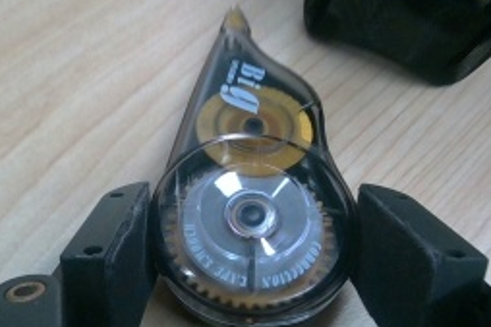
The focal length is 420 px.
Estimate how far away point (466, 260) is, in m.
0.066
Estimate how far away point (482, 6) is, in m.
0.108
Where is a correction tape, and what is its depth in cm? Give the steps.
Pixel: (256, 217)
Edges: (174, 147), (355, 215)
Size in pixels = sqrt((355 - 174)^2 + (215 - 147)^2) = 193 px
Real size ≈ 4.4 cm
Depth = focal length * real size / size in pixels = 420 * 4.4 / 193 = 9.6 cm
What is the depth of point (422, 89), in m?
0.136
